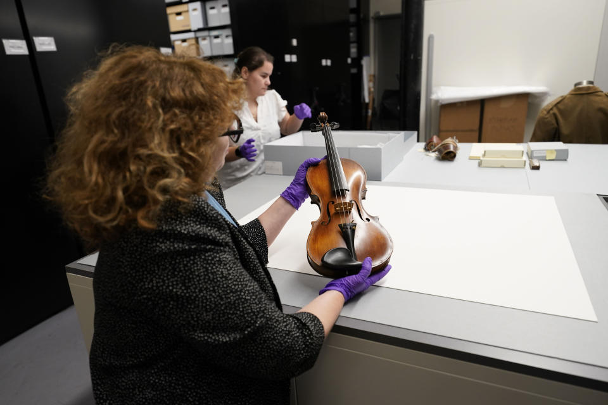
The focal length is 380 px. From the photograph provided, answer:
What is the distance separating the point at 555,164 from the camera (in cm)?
196

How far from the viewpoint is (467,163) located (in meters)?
2.08

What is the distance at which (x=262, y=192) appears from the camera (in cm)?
175

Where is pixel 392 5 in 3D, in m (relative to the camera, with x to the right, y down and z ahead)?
(1.36, -3.02, 5.81)

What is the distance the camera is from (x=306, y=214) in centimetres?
140

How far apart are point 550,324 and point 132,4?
274 cm

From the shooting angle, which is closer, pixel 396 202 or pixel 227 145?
pixel 227 145

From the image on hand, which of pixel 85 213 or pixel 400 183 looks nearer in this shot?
pixel 85 213

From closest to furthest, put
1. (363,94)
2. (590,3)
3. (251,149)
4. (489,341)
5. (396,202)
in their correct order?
(489,341) → (396,202) → (251,149) → (590,3) → (363,94)

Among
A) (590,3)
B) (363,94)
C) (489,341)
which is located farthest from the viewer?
(363,94)

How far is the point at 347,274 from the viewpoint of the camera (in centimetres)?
89

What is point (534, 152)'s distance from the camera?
205 centimetres

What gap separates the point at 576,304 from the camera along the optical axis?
0.80 metres

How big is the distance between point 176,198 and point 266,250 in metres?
0.51

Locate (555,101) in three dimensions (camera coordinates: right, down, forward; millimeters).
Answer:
(1814, -728, 2736)

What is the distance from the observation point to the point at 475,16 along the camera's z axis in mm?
3740

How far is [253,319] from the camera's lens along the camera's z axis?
0.60m

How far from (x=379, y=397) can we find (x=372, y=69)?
605 cm

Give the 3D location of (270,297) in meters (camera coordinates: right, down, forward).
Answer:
(-0.07, 0.19, 0.76)

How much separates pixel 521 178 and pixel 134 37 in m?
2.42

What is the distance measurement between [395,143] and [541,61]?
2.67 meters

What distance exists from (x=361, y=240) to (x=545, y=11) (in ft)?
12.6
